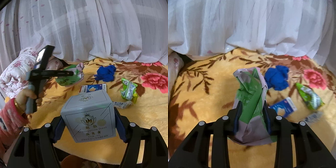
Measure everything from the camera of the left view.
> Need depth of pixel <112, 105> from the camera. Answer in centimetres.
8.3 cm
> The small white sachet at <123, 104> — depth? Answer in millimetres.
228 mm
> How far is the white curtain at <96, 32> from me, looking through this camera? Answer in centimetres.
47.9 cm
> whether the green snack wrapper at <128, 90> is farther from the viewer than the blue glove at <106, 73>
nope
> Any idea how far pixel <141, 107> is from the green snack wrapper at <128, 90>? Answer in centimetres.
7.8 cm
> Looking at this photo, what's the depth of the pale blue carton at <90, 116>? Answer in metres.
0.086 m
